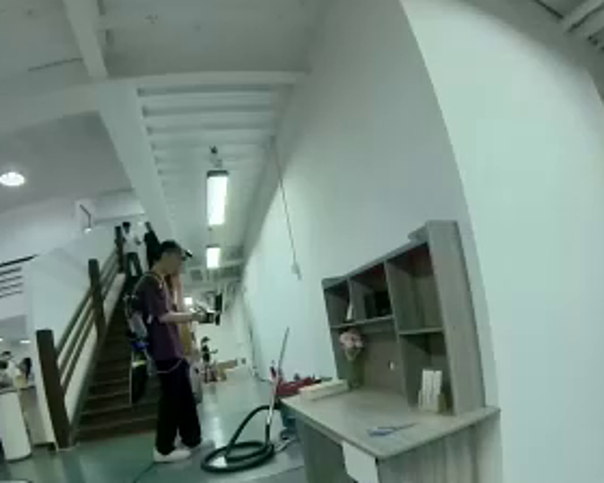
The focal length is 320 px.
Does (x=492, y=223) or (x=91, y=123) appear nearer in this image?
(x=492, y=223)

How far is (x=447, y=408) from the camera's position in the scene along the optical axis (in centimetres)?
89.2

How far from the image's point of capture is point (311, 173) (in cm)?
227.5

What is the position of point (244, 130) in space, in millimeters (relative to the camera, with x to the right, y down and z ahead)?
(-503, -1003, 3002)

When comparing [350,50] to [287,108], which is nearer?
[350,50]

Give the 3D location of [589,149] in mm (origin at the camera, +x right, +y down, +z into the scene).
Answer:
(1410, -567, 1370)

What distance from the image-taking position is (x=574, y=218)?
1.155 m

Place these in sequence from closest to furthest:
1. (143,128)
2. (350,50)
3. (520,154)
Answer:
(520,154) < (350,50) < (143,128)

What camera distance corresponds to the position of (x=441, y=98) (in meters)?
1.097

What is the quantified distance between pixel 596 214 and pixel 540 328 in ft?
2.469

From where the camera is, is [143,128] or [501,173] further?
[143,128]

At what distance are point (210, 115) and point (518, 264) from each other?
8.203 ft

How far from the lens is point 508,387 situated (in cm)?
83.2

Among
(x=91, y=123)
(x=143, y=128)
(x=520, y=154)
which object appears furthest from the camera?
(x=91, y=123)

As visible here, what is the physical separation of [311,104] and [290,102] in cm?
48.8

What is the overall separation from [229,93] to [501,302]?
2367 mm

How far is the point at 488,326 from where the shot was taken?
2.887 ft

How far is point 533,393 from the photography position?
2.798 ft

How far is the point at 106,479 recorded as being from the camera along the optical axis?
1636mm

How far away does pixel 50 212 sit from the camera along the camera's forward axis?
14.439 feet

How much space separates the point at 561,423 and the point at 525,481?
272 millimetres

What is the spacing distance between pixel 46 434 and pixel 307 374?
2.898 m

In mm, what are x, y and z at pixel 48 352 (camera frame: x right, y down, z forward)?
(-2716, 984, 2829)
